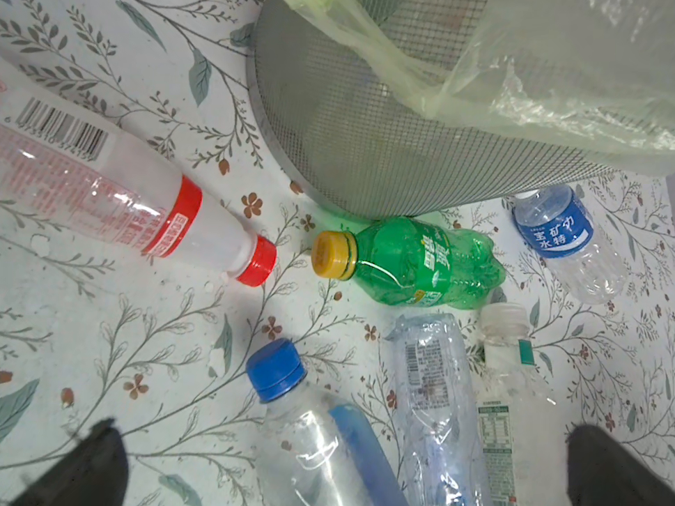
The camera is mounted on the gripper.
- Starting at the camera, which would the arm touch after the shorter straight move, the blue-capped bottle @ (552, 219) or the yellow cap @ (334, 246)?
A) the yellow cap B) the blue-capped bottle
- A) the yellow cap
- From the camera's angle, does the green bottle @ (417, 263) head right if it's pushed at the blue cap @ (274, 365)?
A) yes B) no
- B) no
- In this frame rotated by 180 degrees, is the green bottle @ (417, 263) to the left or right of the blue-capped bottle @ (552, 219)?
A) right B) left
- A) right
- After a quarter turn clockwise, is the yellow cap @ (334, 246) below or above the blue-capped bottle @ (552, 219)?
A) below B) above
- B) above
